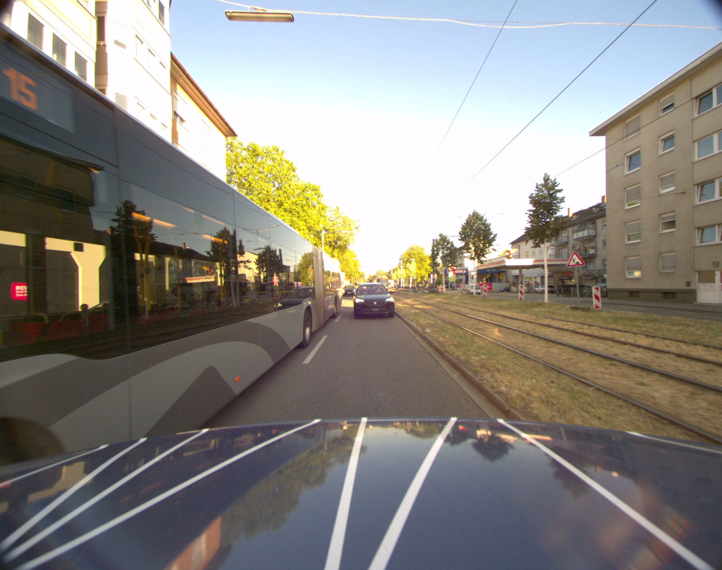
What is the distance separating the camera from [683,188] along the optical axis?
16688 millimetres

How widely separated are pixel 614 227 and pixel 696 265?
20.8 ft

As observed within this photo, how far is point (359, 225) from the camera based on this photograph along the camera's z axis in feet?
153

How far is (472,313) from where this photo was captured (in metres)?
13.9

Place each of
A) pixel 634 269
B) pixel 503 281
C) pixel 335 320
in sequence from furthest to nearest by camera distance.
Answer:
1. pixel 503 281
2. pixel 634 269
3. pixel 335 320

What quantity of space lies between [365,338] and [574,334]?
6404mm

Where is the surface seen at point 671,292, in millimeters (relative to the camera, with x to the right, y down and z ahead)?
(21064, 526, 17617)

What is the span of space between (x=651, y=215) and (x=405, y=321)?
2161cm

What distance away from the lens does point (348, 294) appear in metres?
37.1

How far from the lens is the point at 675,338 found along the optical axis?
7092 millimetres

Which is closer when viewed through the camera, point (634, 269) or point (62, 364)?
point (62, 364)

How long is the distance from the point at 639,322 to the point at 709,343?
3.30 metres

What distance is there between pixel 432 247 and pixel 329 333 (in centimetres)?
2802

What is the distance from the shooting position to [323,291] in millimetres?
9336

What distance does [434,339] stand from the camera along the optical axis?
6.95m

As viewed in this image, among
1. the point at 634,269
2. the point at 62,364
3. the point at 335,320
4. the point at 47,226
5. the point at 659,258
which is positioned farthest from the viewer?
the point at 634,269

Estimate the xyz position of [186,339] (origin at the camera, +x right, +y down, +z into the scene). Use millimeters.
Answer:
(-1826, 567, 2799)

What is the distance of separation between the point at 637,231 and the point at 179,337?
28.7 metres

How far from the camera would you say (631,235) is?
66.3ft

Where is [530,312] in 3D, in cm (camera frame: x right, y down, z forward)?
(895, 143, 1382)

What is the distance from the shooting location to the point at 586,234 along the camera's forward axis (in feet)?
134

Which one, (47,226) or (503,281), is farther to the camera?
(503,281)

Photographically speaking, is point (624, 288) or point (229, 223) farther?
point (624, 288)
